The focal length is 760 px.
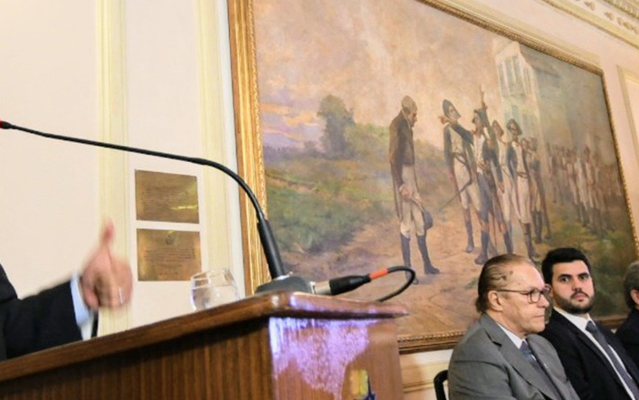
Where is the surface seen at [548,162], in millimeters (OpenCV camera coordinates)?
(1593, -266, 5374)

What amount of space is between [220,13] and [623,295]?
385cm

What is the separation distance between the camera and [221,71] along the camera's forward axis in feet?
11.0

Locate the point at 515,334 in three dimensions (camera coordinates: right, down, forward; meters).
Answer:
(0.67, 0.46, 2.67)

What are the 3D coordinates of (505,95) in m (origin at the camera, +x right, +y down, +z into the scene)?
(1.24, -0.71, 5.14)

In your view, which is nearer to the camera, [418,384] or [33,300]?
[33,300]

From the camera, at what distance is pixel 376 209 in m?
3.89

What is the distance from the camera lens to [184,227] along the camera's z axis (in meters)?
3.00

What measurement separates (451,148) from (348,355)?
12.3 ft

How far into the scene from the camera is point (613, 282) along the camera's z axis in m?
5.59

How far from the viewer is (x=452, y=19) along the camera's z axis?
4.85m

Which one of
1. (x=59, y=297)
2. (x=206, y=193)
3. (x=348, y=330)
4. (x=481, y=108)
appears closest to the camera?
(x=348, y=330)

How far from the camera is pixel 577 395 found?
2922 millimetres

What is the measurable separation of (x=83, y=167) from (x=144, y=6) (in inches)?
31.1

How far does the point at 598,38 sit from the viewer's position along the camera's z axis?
6621 millimetres

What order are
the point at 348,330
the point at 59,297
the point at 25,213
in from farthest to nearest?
the point at 25,213, the point at 59,297, the point at 348,330

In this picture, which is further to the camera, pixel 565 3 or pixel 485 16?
pixel 565 3

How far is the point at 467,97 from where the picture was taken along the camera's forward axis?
4800 millimetres

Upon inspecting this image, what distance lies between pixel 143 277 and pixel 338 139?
1.35 m

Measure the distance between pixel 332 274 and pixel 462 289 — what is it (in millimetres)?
1078

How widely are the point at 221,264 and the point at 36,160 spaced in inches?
33.3

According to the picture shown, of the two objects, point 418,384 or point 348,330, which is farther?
point 418,384

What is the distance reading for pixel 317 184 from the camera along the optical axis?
141 inches
